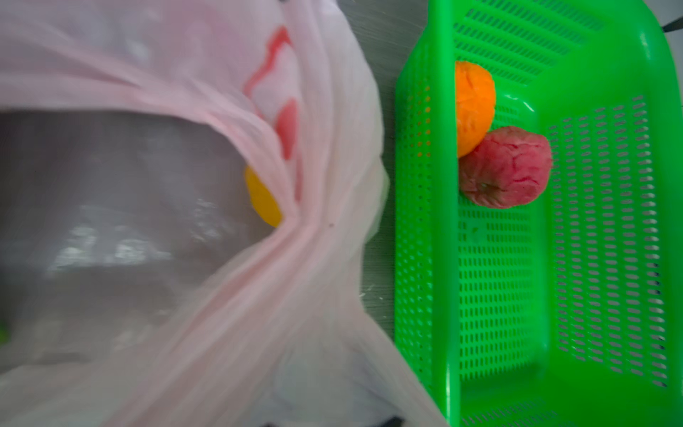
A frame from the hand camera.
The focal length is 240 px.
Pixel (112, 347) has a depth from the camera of 153 mm.
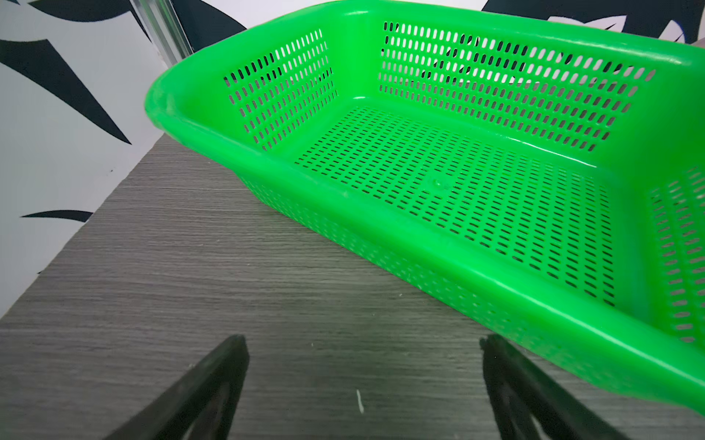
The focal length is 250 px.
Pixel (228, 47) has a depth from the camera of 189 mm.
